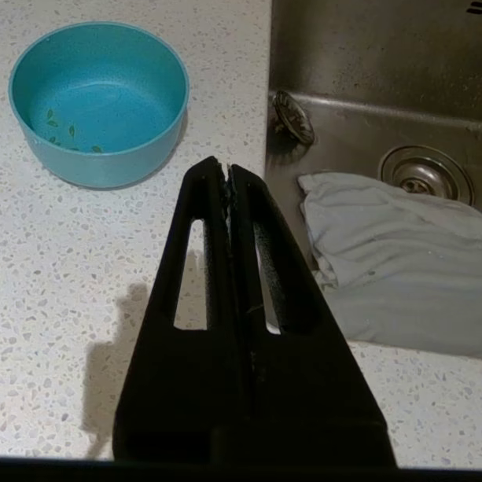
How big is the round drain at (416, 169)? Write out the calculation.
Real size ≈ 11.5 cm
Edges: (381, 162), (470, 180)
Apparent size = sqrt((470 - 381)^2 + (180 - 162)^2) = 91 px
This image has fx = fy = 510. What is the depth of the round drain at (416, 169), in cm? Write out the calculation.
Distance from the camera = focal length * real size / apparent size = 510 * 11.5 / 91 = 64.5 cm
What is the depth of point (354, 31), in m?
0.581
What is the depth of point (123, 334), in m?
0.292
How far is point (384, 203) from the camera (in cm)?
60.1
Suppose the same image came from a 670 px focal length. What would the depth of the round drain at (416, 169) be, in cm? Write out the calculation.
Distance from the camera = focal length * real size / apparent size = 670 * 11.5 / 91 = 84.7 cm
